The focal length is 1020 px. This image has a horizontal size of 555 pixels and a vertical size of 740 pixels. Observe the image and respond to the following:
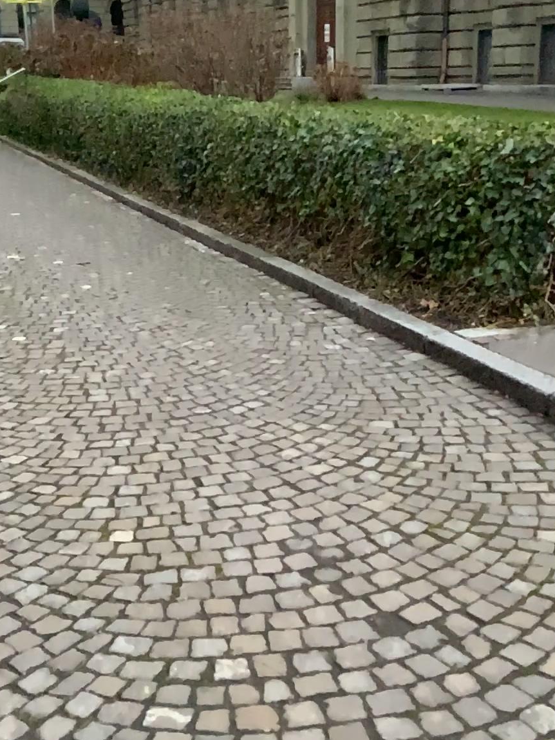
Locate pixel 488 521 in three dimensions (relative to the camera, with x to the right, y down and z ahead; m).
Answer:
(0.71, 0.51, 3.43)

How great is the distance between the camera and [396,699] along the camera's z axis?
8.10ft

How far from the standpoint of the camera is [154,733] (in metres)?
2.36

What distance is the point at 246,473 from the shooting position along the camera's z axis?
3.86 meters

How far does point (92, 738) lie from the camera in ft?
7.71

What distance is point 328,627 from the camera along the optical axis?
2803 millimetres

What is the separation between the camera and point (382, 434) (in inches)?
167

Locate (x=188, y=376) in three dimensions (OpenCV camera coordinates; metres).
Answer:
(-0.43, 0.03, 4.99)

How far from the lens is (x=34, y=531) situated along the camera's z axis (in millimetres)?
3405

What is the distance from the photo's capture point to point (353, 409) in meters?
4.54

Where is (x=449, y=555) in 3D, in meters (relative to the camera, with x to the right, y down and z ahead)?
(0.54, 0.58, 3.20)

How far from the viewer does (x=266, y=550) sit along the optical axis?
10.7 ft
